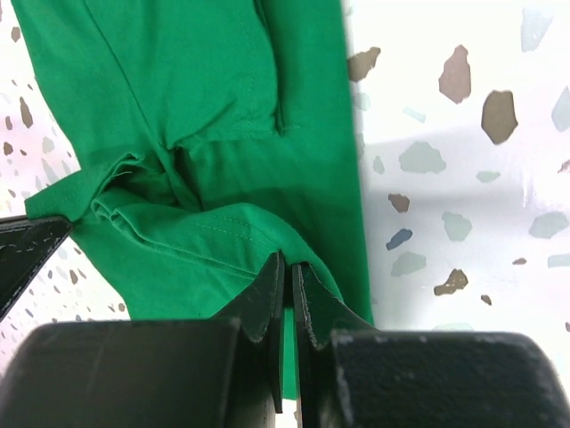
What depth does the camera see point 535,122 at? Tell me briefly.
Point 535,122 sits 132mm from the camera.
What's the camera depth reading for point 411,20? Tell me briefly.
The camera sees point 411,20 at a depth of 137mm.
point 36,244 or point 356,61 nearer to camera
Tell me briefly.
From the camera's viewpoint, the closer of point 36,244 and point 356,61 is point 356,61.
